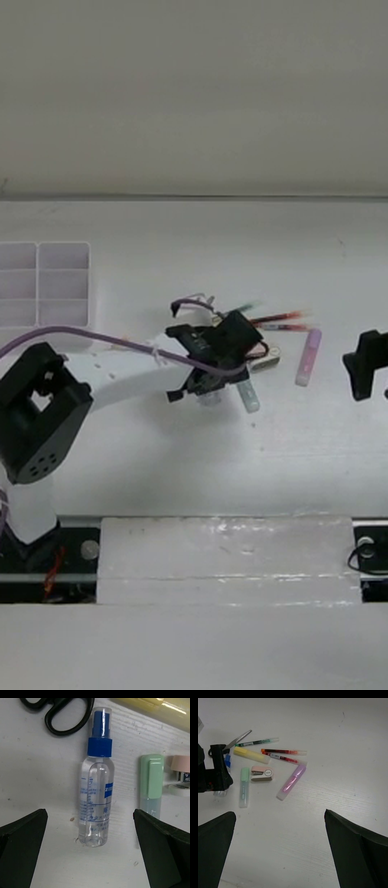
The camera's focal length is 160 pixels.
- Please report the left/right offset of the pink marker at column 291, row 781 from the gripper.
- right by 2.6 centimetres
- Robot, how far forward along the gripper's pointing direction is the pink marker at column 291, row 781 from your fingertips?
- 23.1 centimetres
